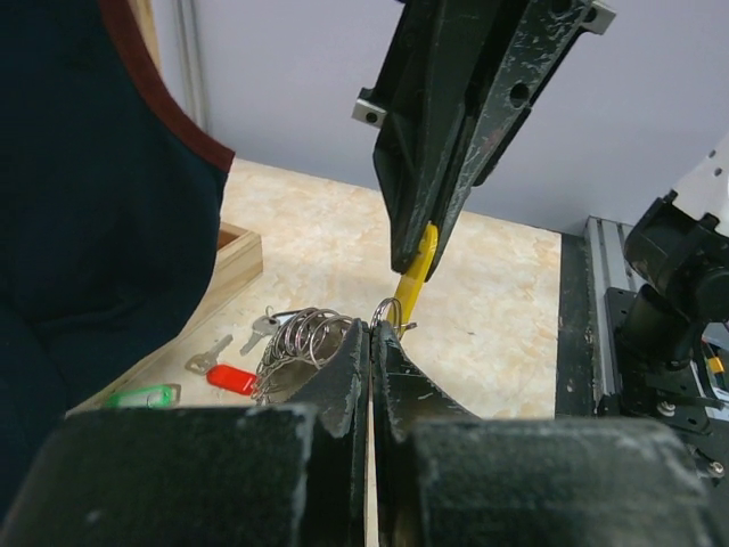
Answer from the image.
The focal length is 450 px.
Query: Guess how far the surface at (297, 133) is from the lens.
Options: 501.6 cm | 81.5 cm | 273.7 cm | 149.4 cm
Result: 81.5 cm
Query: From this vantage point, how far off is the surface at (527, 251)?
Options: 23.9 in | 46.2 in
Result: 23.9 in
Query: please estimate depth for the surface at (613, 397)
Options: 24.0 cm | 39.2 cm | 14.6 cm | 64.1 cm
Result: 39.2 cm
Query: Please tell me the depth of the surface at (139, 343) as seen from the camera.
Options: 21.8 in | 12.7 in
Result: 12.7 in
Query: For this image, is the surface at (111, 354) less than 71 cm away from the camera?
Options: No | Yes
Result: Yes
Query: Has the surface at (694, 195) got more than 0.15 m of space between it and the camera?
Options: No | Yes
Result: Yes
